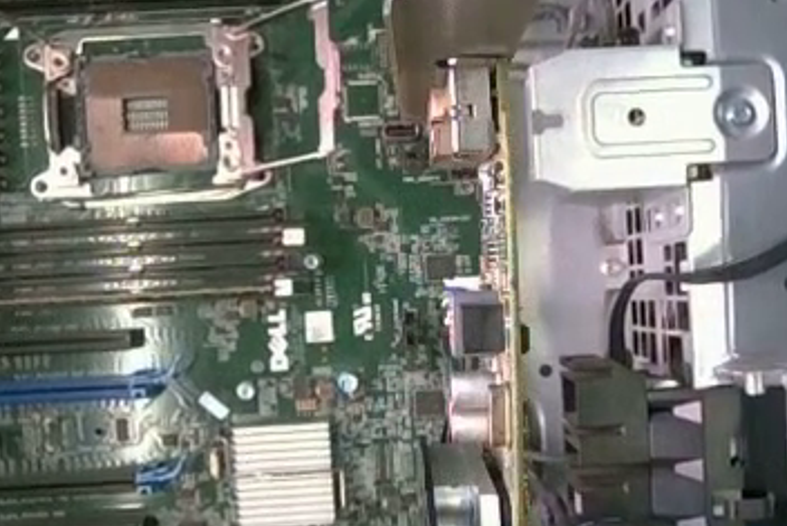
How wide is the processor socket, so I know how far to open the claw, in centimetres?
5.5
